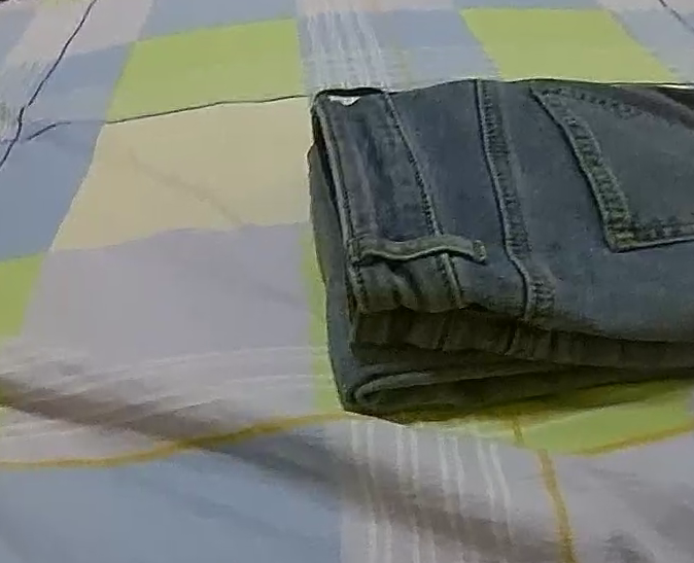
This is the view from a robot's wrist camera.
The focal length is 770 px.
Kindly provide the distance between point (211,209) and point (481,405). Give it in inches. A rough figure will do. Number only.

8

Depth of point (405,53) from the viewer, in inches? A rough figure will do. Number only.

23

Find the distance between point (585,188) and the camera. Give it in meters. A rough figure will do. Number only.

0.33

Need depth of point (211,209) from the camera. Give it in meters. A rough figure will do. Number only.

0.42

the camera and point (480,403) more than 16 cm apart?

yes

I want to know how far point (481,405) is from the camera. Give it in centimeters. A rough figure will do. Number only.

29

